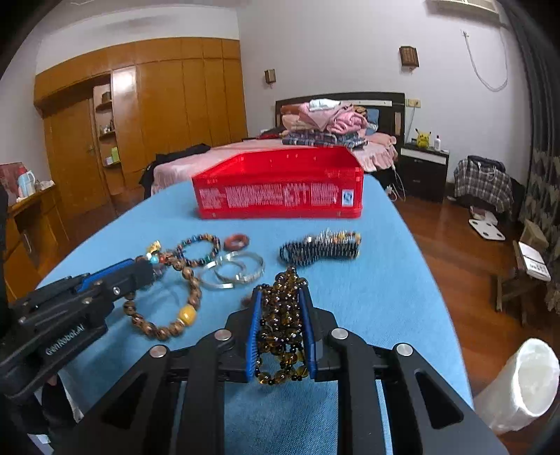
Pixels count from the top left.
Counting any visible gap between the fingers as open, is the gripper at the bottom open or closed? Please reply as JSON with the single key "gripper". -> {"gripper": "open"}
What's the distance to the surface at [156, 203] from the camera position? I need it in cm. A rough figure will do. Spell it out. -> Forty-three centimetres
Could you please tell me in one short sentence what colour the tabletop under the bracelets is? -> The tabletop is light blue.
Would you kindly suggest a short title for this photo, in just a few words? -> Sorting bracelets in a bedroom
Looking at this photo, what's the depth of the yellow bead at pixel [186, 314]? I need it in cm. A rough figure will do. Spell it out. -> Fourteen centimetres
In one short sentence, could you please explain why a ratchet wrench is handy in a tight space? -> It lets you keep turning a bolt with short back-and-forth strokes without lifting the wrench off.
